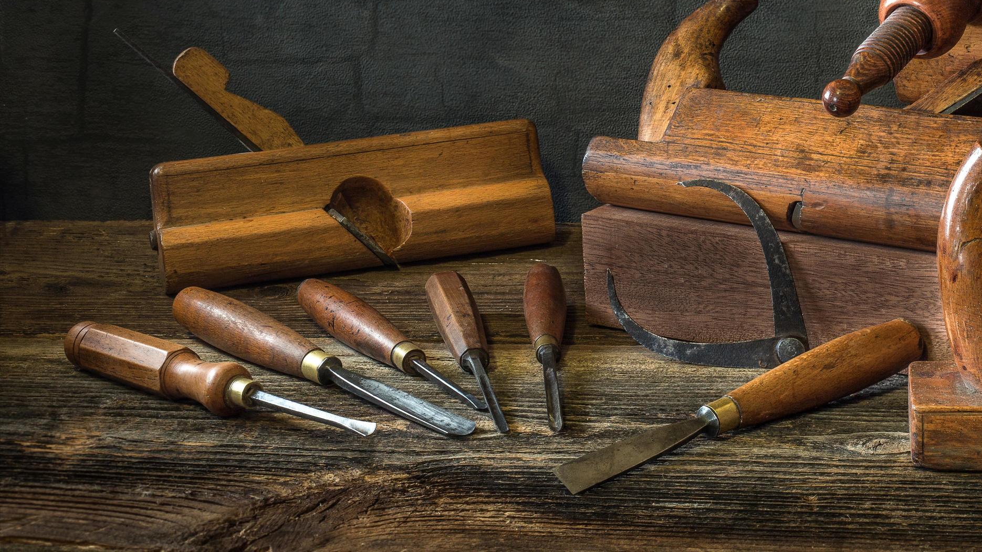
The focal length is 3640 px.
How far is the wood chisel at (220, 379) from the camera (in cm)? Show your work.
Edges: (66, 336), (366, 435)
Physical span parallel to the image plane ≈ 15.3 cm
Span in the image = √((366 − 66)² + (435 − 336)²) = 316 px
Distance from the camera = focal length × physical span / span in the image = 3640 × 15.3 / 316 = 176.2 cm
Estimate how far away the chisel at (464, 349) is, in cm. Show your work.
Edges: (439, 272), (503, 433)
Physical span parallel to the image plane ≈ 8.7 cm
Span in the image = √((503 − 439)² + (433 − 272)²) = 173 px
Distance from the camera = focal length × physical span / span in the image = 3640 × 8.7 / 173 = 183.1 cm
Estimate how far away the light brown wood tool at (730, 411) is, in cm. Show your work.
Edges: (569, 490), (918, 333)
Physical span parallel to the image plane ≈ 18.2 cm
Span in the image = √((918 − 569)² + (490 − 333)²) = 383 px
Distance from the camera = focal length × physical span / span in the image = 3640 × 18.2 / 383 = 173.0 cm
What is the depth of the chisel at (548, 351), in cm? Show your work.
Edges: (551, 265), (551, 430)
Physical span parallel to the image plane ≈ 8.3 cm
Span in the image = 430 − 265 = 165 px
Distance from the camera = focal length × physical span / span in the image = 3640 × 8.3 / 165 = 183.1 cm
